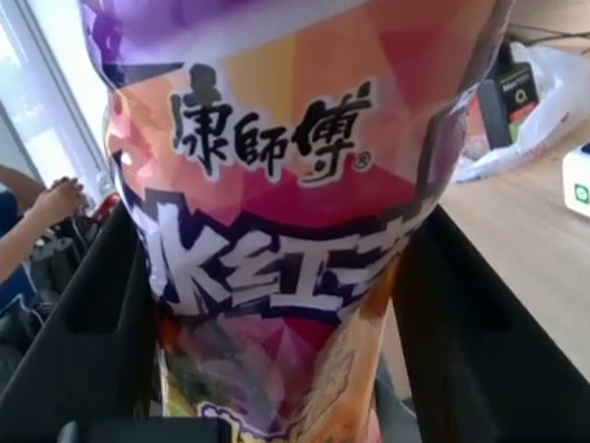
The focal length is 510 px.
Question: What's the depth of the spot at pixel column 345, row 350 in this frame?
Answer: In camera coordinates, the spot at pixel column 345, row 350 has a depth of 9.8 cm.

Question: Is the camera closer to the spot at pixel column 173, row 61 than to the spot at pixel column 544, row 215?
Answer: yes

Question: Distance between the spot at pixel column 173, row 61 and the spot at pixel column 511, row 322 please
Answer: distance from the spot at pixel column 173, row 61 to the spot at pixel column 511, row 322 is roughly 6.5 cm

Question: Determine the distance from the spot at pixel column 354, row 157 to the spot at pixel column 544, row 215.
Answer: The spot at pixel column 354, row 157 and the spot at pixel column 544, row 215 are 51.2 cm apart.

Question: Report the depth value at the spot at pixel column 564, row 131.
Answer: The spot at pixel column 564, row 131 sits 64.3 cm from the camera.

